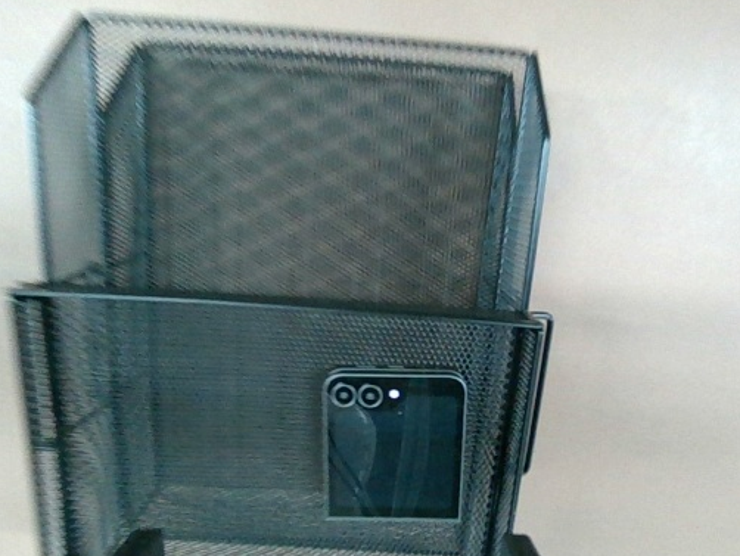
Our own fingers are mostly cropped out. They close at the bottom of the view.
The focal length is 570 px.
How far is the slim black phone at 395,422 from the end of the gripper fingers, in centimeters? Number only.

12.9

